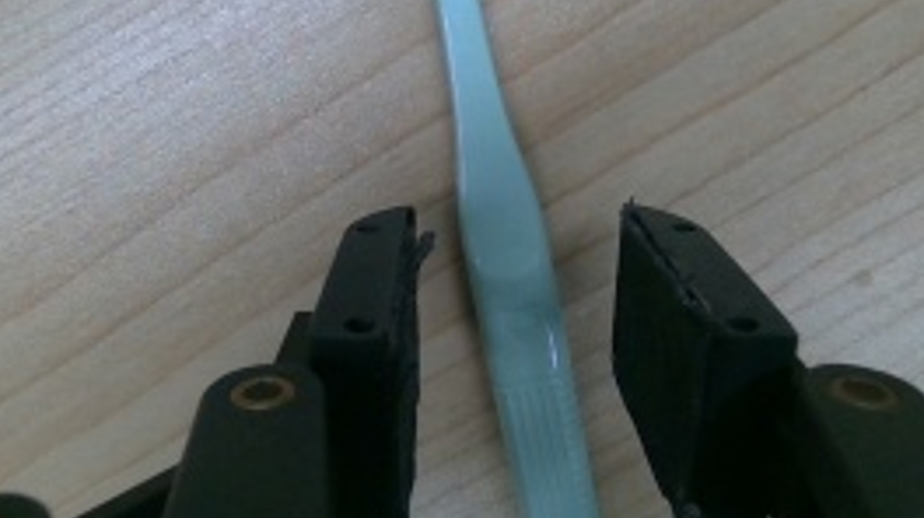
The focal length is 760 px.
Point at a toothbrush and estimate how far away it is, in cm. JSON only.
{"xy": [572, 509], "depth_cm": 12.3}
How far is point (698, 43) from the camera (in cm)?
11.2
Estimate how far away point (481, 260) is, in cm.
11.4
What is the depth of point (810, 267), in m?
0.12
